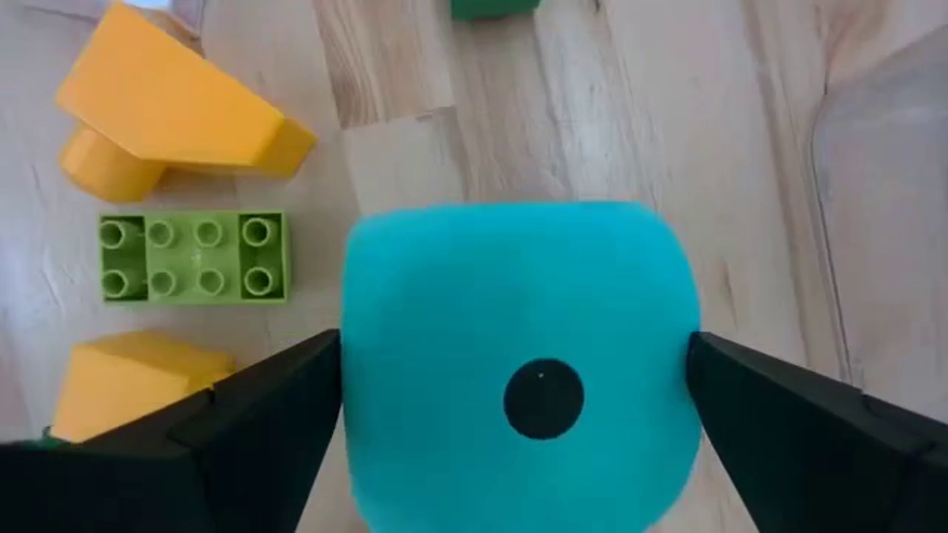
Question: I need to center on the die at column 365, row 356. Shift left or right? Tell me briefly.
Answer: Easy: left.

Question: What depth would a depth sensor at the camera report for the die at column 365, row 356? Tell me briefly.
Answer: Roughly 0.098 m from the viewpoint.

